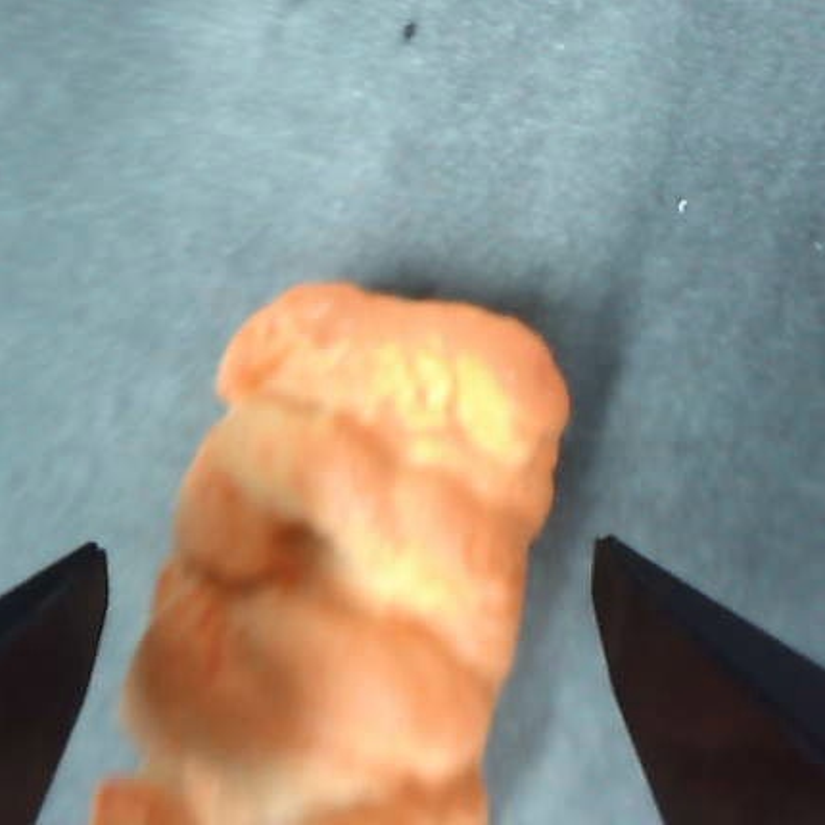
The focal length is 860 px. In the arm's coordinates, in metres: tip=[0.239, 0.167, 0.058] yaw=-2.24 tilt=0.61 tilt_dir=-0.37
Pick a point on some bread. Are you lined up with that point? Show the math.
Bread: pixel (319, 672)
Spot straight below the gripper: (355, 569)
Offset right in the image ≈ -0.003 m
Offset up in the image ≈ -0.014 m
Image right, in the arm's axes = (cos(yaw), sin(yaw)) = (cos(-2.24), sin(-2.24)) = (-0.620, -0.784)
Image up, in the arm's axes = (-sin(yaw), cos(yaw)) = (0.784, -0.620)
Move = offset right × image right + offset up × image up = -0.003 × (-0.620, -0.784) + (-0.014) × (0.784, -0.620) = (-0.009, 0.011) m
Target = tip + move = (0.239, 0.167) + (-0.009, 0.011) = (0.230, 0.178) m
Distance to move = √((-0.009)² + 0.011²) = 0.014 m
Lined up (within 0.02 m)? 0.014 < 0.02, so yes
